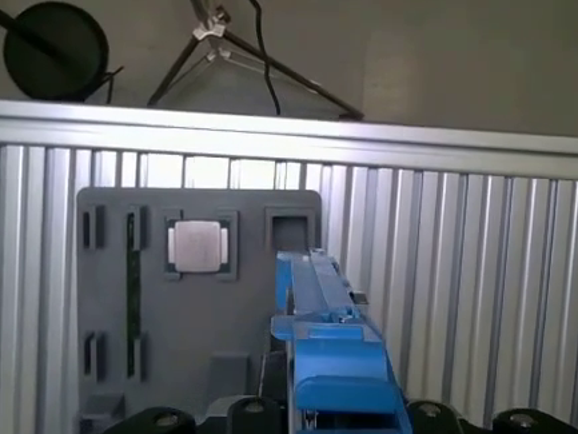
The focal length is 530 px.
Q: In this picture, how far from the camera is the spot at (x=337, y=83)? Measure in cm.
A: 127.4 cm
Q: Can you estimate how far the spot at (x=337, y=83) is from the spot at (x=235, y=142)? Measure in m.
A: 0.879 m
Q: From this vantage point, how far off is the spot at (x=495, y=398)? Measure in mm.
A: 475 mm
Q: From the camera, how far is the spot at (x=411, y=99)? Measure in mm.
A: 1291 mm
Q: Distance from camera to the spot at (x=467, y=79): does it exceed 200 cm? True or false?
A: false
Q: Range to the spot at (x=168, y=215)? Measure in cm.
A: 43.6 cm
